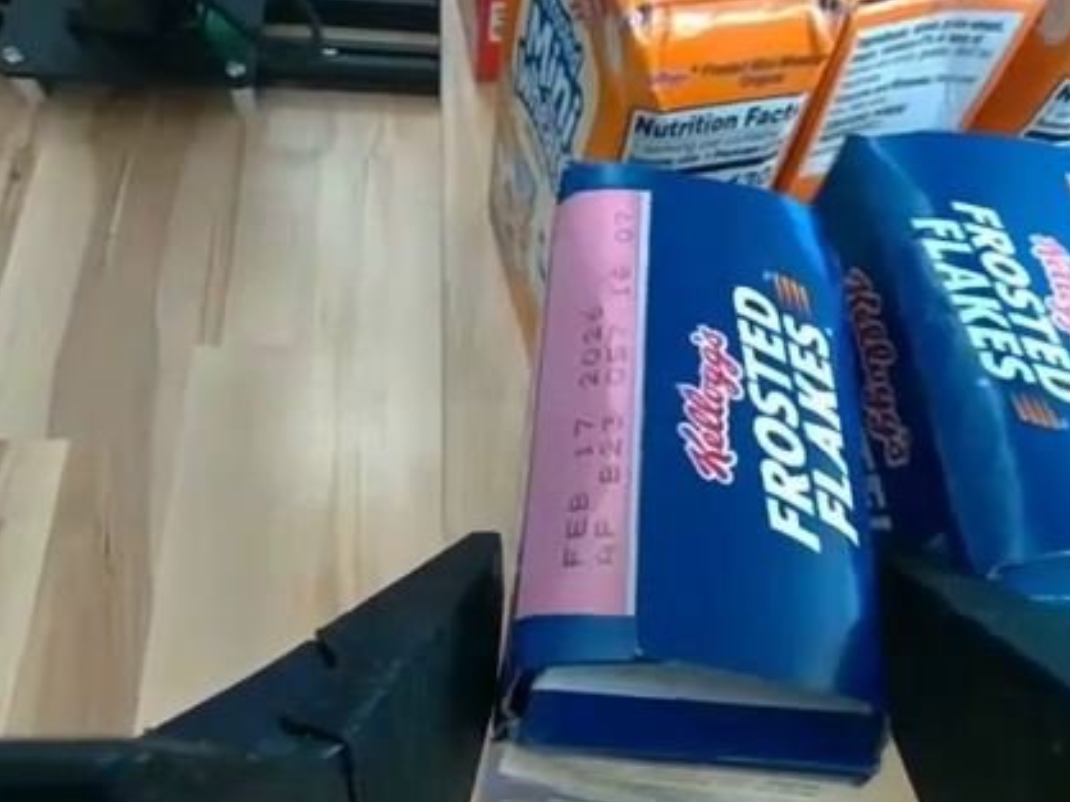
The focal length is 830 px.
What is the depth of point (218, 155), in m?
0.440
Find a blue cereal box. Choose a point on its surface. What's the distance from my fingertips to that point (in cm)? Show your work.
Where the fingertips would meet: at (691, 562), depth ≈ 10.9 cm
Blue cereal box: at (692, 639), depth ≈ 7.8 cm
Ahead = object depth − fingertip depth = 7.8 − 10.9 = -3.1 cm
Right of the fingertips ≈ -0.3 cm
Down from the fingertips ≈ 0.2 cm
Distance = √(ahead² + right² + down²) = √((-3.1)² + (-0.3)² + 0.2²) = 3.1 cm
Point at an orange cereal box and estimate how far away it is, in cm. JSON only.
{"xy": [664, 49], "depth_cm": 13.4}
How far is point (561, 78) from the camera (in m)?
0.171
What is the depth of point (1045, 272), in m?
0.110
